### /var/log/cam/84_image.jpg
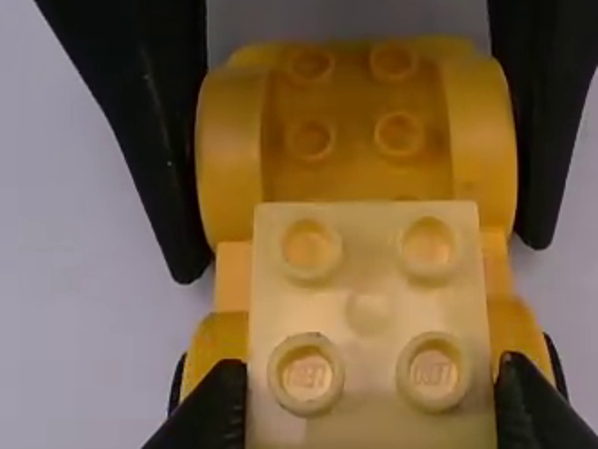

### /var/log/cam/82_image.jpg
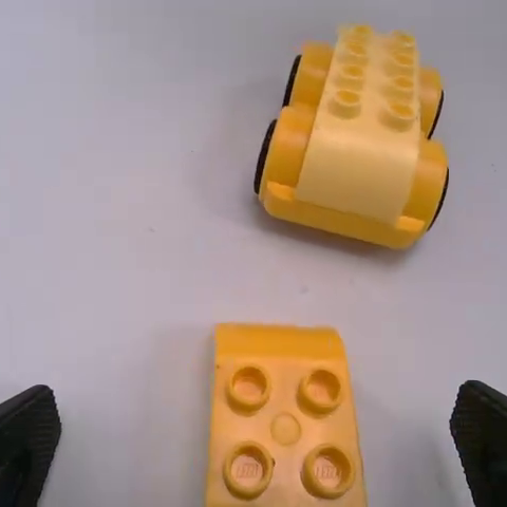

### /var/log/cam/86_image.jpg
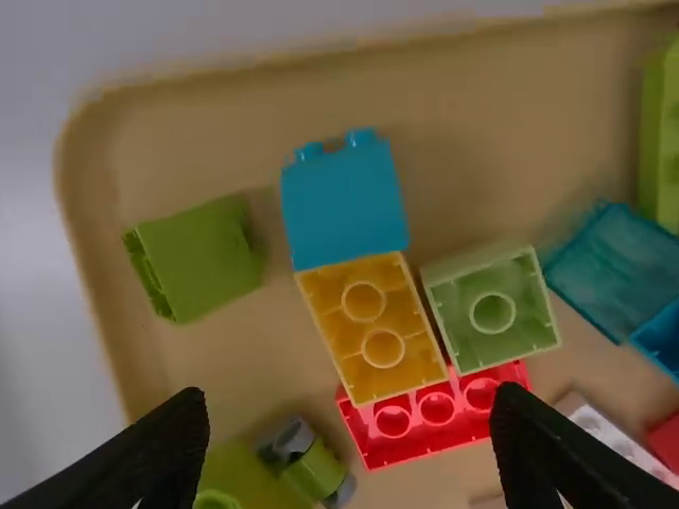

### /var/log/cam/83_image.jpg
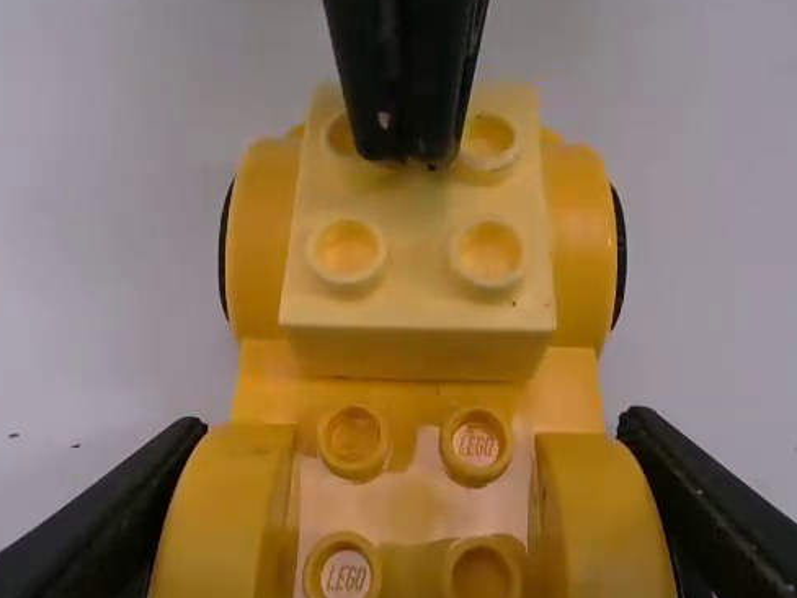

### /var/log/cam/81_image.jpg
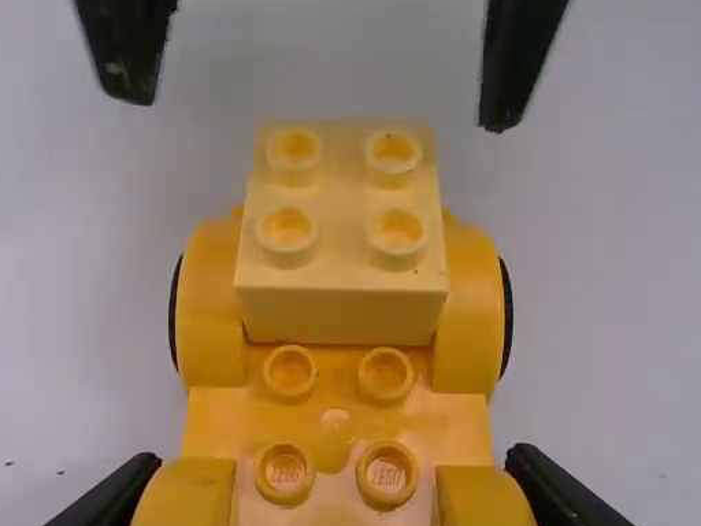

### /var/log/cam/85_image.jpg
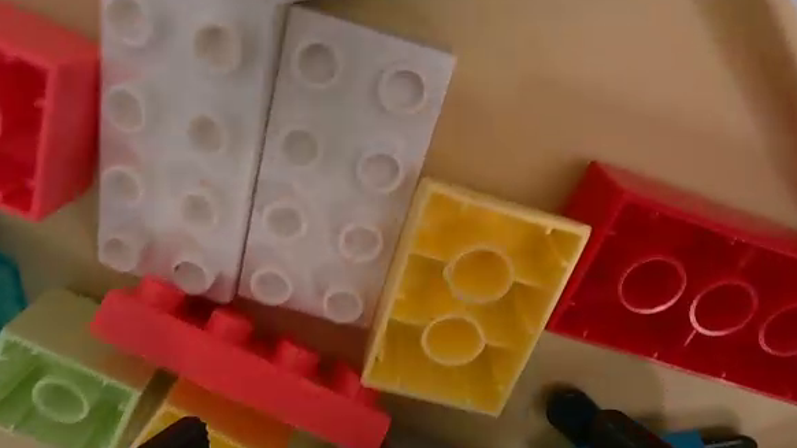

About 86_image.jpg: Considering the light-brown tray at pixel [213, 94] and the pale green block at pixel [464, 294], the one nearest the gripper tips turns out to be the pale green block.
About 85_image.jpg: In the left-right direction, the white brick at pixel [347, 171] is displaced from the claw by 1.1 cm left.
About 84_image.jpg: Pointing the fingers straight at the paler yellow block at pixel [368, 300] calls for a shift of 0.0 cm left and 1.1 cm up.
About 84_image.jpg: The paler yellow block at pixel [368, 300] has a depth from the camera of 9.6 cm.
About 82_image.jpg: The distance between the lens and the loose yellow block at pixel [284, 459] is 8.2 cm.
